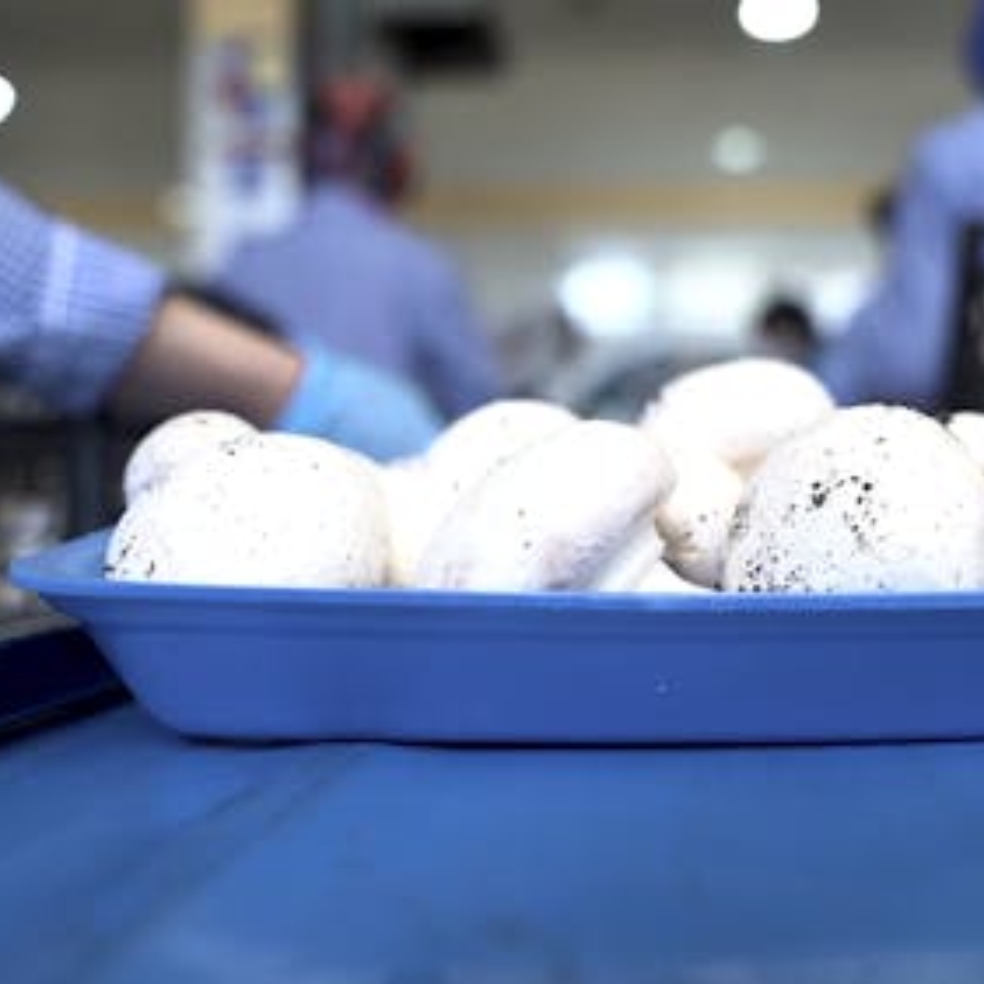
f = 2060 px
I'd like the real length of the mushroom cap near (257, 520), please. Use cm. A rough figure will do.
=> ~5 cm.
